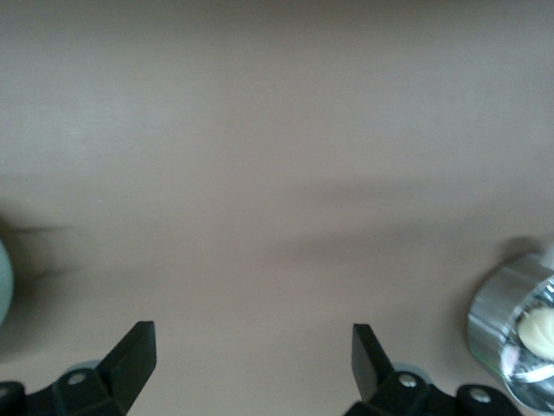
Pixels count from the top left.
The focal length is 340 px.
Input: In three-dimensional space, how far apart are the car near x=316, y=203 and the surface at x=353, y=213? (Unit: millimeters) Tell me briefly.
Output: I can't tell, because I don't see any car.
